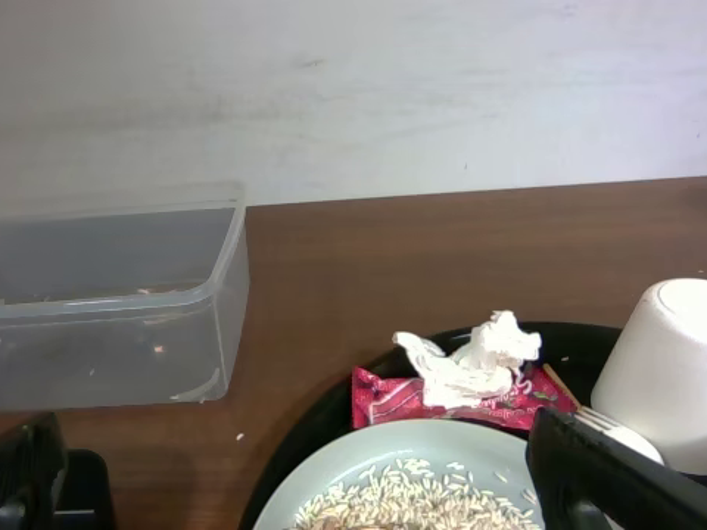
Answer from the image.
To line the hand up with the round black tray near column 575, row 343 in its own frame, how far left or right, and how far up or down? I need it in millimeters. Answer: right: 192 mm and down: 122 mm
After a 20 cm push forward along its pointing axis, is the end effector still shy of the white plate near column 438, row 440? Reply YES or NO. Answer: NO
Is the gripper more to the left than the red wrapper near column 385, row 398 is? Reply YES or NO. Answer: YES
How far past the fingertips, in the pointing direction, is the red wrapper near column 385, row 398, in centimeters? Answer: 16.4 cm
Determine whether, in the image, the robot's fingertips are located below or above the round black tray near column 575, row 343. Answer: below
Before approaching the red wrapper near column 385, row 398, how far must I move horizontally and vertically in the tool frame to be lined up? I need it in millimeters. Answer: right: 54 mm and down: 135 mm
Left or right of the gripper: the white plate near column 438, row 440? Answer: right
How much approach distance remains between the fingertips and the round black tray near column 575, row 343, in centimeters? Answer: 20.4 cm
